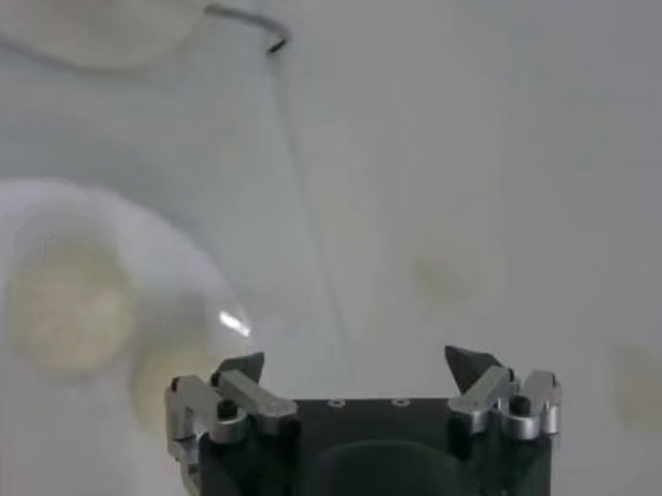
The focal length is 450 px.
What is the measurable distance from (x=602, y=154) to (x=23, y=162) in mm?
485

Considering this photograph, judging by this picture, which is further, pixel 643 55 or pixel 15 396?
pixel 643 55

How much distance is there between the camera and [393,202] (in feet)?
1.749

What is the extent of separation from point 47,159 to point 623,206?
1.598 ft

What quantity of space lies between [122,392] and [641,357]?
17.48 inches

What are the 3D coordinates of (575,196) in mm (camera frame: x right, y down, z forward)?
(239, -51, 429)

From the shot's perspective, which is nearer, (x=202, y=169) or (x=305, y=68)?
(x=202, y=169)

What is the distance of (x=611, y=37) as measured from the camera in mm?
416

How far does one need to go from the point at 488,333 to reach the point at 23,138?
45.2 centimetres

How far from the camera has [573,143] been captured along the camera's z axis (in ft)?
1.412

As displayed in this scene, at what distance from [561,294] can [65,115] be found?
0.469 m

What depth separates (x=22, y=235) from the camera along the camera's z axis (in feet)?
0.923

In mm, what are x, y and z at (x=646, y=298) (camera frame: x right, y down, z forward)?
(289, 46, 398)

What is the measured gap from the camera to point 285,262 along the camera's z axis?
51.4cm

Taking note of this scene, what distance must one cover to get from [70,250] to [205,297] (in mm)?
111

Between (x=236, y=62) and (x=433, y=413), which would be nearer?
(x=433, y=413)

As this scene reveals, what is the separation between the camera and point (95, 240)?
32.0 cm

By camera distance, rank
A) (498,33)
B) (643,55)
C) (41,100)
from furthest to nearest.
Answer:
(498,33)
(643,55)
(41,100)

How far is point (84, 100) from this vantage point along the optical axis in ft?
1.194

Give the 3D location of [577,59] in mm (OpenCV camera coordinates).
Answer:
(241, -184, 430)

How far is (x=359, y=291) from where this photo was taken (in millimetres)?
559

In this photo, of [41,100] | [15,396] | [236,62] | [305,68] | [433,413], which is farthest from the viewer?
[305,68]

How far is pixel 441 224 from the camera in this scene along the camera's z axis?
0.501m
